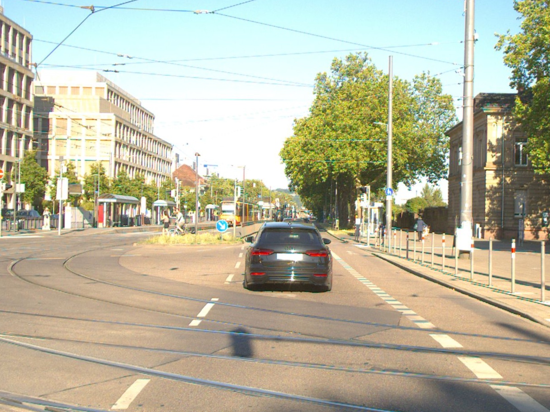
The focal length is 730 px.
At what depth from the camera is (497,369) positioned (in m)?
7.22

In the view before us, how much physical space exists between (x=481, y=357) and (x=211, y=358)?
2961mm

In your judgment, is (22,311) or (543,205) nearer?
(22,311)

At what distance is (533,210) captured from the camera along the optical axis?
2207 inches

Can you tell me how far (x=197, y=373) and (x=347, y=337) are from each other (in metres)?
2.68

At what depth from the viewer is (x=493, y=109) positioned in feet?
184

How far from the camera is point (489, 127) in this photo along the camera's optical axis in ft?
185

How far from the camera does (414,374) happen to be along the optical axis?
23.3 ft

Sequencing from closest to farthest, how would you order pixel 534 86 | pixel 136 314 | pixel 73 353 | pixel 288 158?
pixel 73 353
pixel 136 314
pixel 534 86
pixel 288 158

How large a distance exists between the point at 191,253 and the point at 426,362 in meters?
23.4

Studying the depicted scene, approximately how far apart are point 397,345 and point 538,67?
50.0 m

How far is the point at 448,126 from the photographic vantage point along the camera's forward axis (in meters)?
75.6

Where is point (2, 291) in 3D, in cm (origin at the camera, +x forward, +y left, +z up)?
(1428, 518, -156)

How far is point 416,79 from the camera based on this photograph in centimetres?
7652

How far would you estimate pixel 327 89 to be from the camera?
78.6 meters

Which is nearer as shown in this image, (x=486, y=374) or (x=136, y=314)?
(x=486, y=374)

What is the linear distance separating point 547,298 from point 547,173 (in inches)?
1795

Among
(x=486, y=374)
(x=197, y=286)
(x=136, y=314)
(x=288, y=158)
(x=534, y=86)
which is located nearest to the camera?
(x=486, y=374)

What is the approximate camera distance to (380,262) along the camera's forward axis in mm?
27657

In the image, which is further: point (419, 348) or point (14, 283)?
point (14, 283)

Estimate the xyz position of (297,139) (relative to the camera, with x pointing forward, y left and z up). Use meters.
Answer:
(78.51, -2.49, 6.89)

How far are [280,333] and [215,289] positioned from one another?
6043 millimetres

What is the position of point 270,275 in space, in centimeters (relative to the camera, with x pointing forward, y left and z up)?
(1434, 8, -131)
